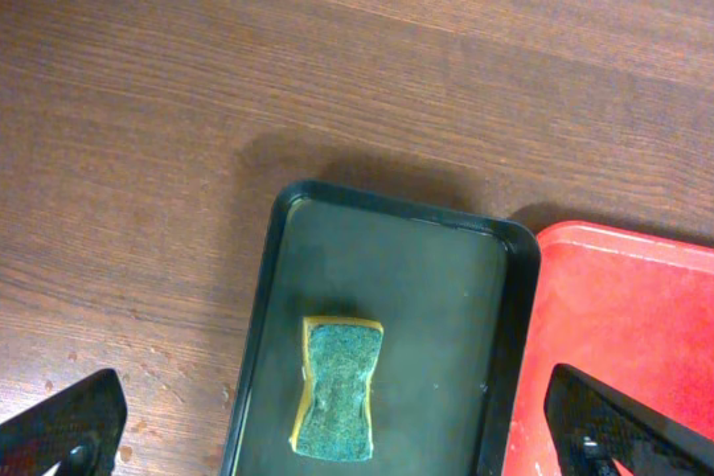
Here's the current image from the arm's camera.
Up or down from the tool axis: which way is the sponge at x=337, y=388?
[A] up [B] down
[B]
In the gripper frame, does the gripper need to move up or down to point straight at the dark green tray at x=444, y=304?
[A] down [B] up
[A]
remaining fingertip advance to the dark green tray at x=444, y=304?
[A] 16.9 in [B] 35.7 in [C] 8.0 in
[C]
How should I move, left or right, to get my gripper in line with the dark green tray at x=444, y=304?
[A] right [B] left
[A]
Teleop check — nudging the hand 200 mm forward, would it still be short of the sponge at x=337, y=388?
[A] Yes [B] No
[B]
